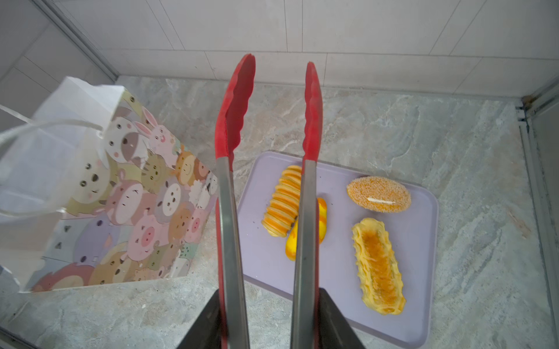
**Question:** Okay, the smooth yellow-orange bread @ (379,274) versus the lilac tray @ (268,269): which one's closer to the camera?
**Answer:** The nearer one is the smooth yellow-orange bread.

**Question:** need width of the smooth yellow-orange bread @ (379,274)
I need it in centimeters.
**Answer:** The smooth yellow-orange bread @ (379,274): about 6.4 centimeters.

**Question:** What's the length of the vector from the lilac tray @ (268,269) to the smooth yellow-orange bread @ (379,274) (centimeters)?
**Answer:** Best guess: 19.5 centimeters.

